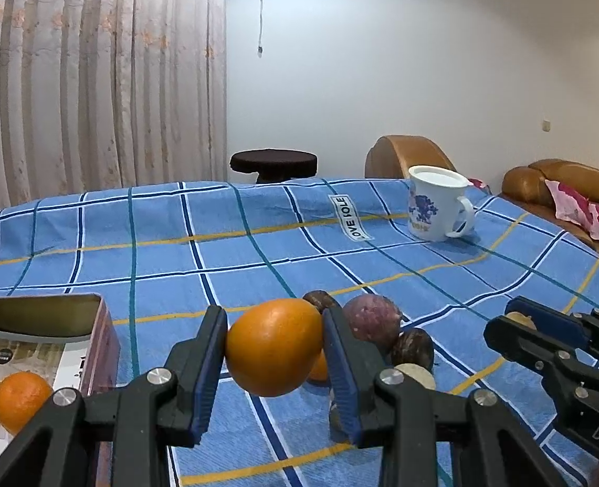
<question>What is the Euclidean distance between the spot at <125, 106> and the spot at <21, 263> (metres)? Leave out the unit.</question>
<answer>1.29</answer>
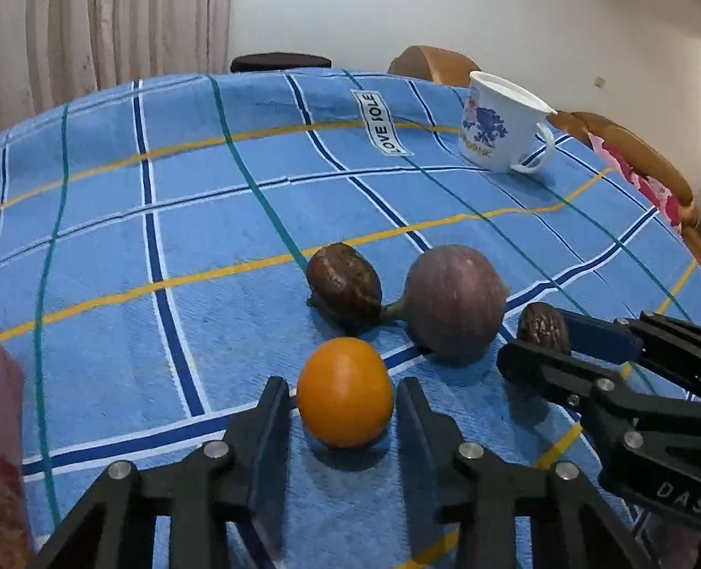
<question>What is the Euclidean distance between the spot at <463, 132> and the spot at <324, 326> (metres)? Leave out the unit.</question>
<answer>0.30</answer>
